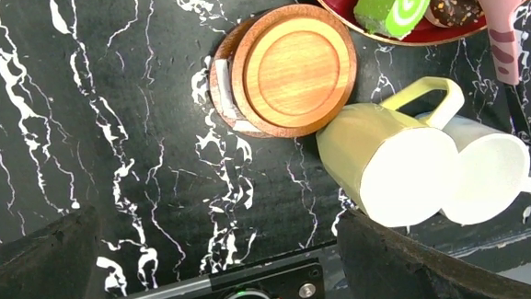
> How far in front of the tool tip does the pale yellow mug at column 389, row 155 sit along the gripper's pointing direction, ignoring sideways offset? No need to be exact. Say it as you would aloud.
eleven centimetres
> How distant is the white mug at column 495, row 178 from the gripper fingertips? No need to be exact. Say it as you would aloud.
thirty-one centimetres
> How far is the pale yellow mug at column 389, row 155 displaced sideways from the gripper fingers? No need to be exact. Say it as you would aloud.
twelve centimetres to the right
